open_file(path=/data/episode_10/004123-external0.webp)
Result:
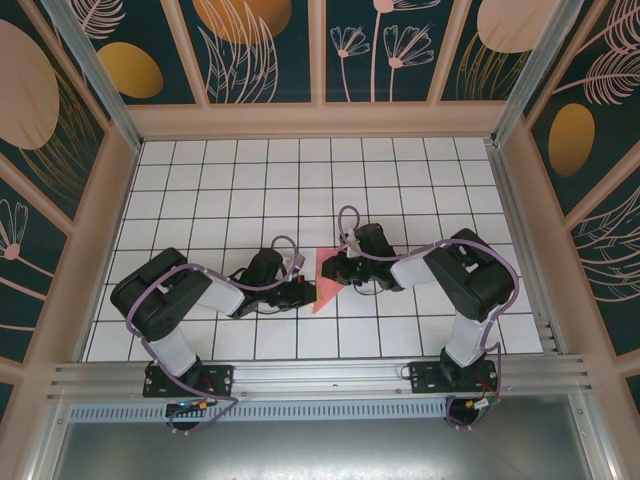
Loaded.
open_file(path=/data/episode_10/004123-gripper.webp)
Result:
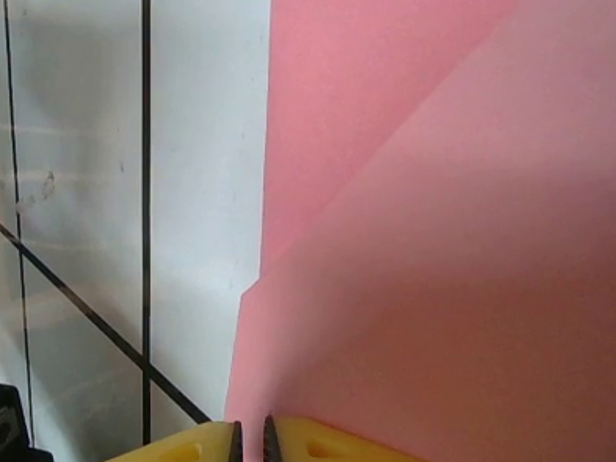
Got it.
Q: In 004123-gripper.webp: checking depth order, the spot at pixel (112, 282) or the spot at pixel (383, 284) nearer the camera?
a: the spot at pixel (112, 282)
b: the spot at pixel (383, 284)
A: b
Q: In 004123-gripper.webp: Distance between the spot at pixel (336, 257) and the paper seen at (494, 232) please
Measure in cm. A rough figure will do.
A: 2 cm
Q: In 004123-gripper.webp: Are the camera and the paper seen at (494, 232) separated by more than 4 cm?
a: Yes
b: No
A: a
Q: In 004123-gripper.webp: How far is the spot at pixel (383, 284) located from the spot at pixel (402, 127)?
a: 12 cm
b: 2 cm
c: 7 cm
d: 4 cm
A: b
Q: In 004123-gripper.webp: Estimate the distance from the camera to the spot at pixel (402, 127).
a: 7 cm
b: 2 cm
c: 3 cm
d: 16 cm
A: a
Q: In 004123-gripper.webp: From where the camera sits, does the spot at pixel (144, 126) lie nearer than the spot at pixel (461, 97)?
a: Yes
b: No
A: b
